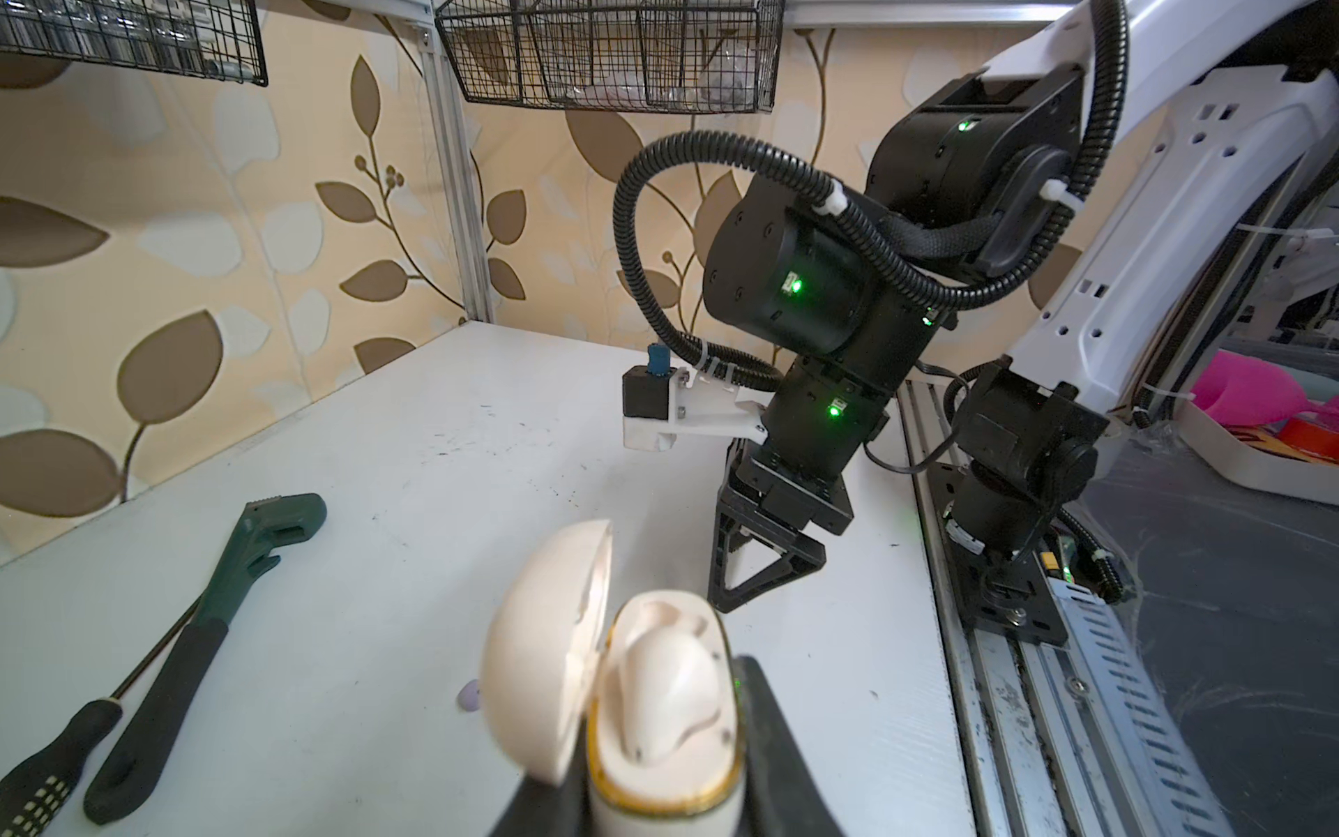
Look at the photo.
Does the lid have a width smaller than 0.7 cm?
No
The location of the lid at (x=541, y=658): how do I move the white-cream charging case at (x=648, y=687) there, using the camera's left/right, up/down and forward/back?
Left: 1.6 cm / up: 0.1 cm / forward: 0.5 cm
